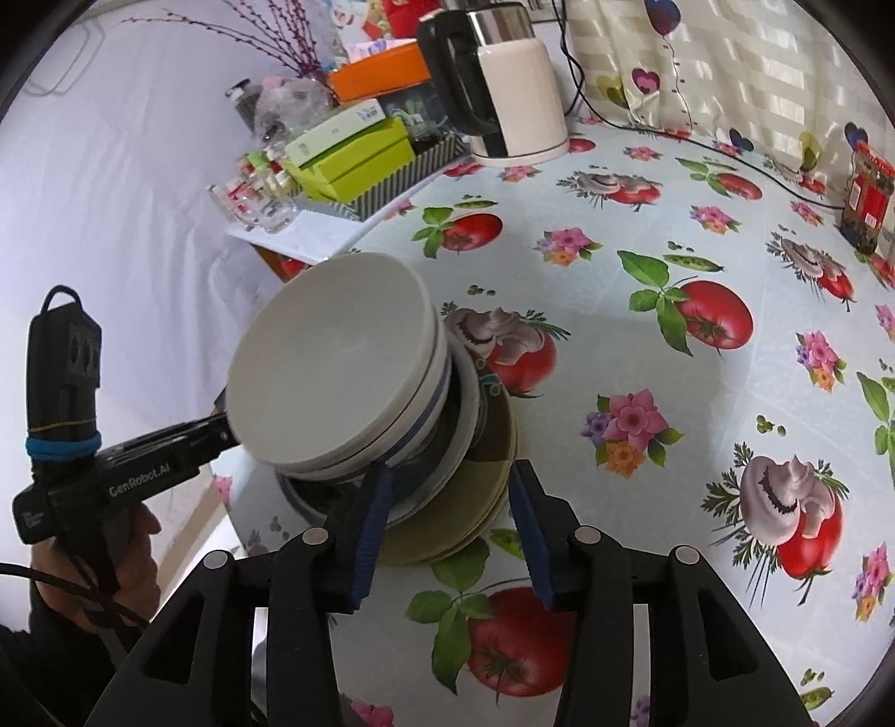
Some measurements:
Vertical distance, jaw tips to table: 0.074 m
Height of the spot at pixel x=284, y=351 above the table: 0.102 m
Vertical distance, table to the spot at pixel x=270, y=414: 0.103 m
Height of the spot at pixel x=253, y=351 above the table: 0.110 m
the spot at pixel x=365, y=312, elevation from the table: 0.101 m
